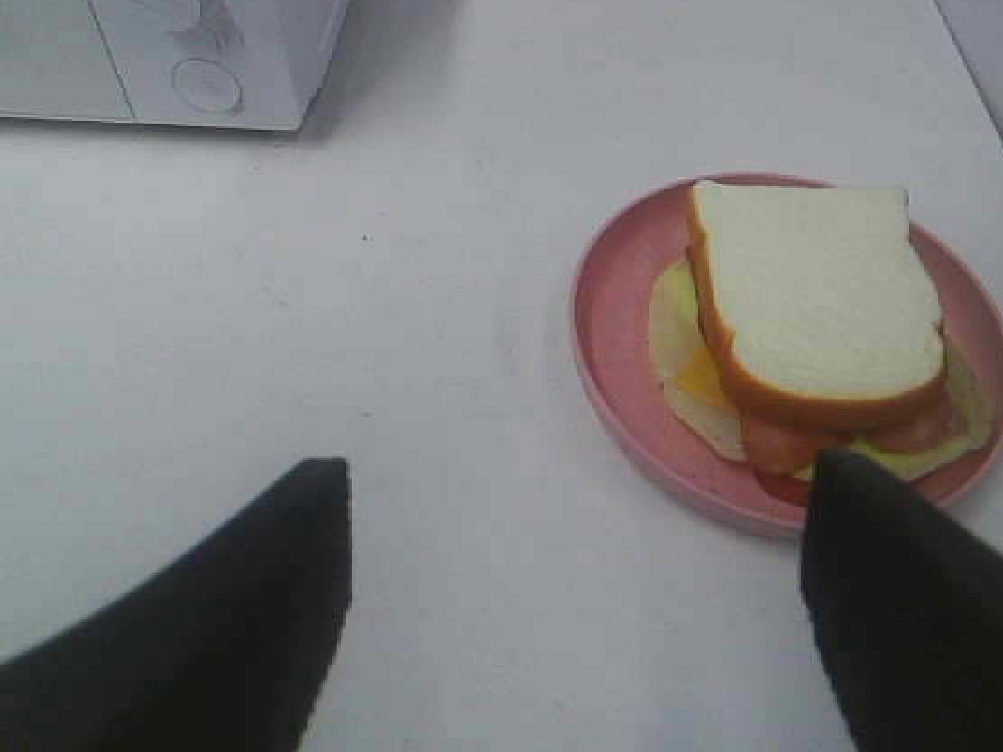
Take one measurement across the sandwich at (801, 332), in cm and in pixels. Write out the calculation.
Physical span ≈ 13.0 cm
Endpoints: (663, 387), (931, 281)
Span in pixels = √((931 - 663)² + (387 - 281)²) = 288 px
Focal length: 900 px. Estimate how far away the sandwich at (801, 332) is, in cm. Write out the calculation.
Depth = focal length · physical span / span in pixels = 900 · 13.0 / 288 = 40.6 cm
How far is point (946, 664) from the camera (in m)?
0.08
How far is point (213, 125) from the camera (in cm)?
50.4
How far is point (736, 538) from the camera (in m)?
0.38
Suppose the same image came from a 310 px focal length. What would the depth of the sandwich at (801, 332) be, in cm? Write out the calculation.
Depth = focal length · physical span / span in pixels = 310 · 13.0 / 288 = 14.0 cm
